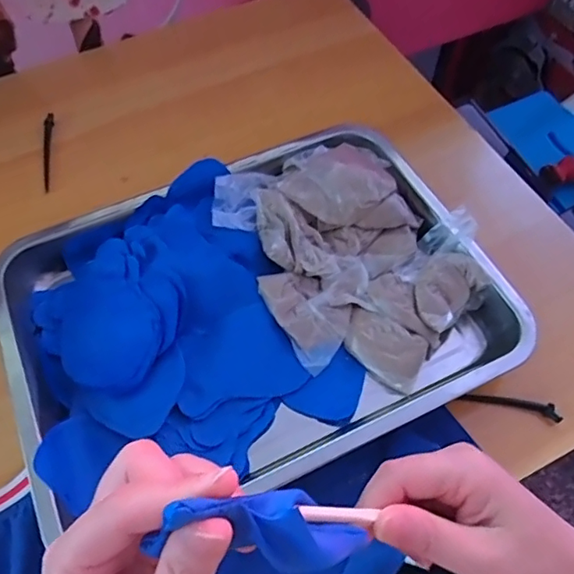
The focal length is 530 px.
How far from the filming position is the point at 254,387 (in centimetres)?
38.8

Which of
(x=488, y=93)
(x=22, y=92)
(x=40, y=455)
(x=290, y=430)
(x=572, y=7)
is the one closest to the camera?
(x=40, y=455)

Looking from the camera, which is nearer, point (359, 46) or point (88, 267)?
point (88, 267)

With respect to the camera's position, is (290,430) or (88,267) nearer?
(290,430)

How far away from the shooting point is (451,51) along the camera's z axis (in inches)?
53.14

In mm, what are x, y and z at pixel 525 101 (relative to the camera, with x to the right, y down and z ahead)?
(326, -253, 726)

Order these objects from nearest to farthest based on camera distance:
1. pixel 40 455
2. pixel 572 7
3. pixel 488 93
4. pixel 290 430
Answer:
pixel 40 455 < pixel 290 430 < pixel 572 7 < pixel 488 93

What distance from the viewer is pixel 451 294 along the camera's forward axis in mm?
408

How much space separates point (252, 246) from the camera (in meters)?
0.443

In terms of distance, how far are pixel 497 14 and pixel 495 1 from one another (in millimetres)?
30

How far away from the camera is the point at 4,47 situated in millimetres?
618

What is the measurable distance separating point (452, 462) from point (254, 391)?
16.6cm

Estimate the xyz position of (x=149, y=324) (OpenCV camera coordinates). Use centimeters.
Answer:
(-10.2, 2.8, 39.6)

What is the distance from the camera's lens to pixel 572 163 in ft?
2.130

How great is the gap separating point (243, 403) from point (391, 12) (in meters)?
1.533

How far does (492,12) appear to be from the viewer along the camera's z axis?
1.299 metres

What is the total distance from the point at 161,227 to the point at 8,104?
0.359 metres

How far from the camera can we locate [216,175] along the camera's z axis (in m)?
0.468

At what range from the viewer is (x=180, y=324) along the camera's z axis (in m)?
0.392

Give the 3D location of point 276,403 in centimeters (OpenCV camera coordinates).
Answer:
(-0.8, 8.5, 38.6)

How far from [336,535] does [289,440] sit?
173 mm

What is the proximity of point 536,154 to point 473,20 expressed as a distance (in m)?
0.851

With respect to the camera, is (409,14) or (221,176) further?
(409,14)
